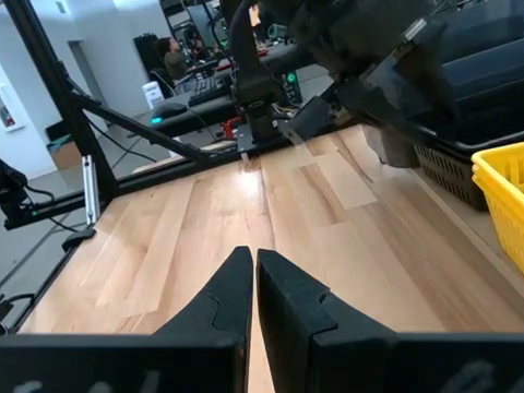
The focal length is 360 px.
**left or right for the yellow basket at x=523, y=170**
right

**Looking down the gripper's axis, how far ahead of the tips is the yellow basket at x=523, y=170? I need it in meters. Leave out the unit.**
0.126

